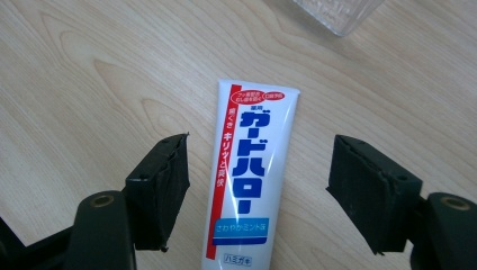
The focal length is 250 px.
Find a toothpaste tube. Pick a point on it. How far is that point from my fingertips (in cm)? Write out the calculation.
Where the fingertips would meet: pixel (257, 149), depth ~ 11.2 cm
Toothpaste tube: pixel (255, 110), depth ~ 17.1 cm
Ahead = object depth - fingertip depth = 17.1 - 11.2 = 5.9 cm
Right of the fingertips ~ 0.4 cm
Down from the fingertips ~ -2.3 cm
Distance = sqrt(ahead**2 + right**2 + down**2) = sqrt(5.9**2 + 0.4**2 + (-2.3)**2) = 6.3 cm
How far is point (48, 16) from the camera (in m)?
0.214
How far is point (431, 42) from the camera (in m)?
0.195
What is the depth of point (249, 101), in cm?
17.4
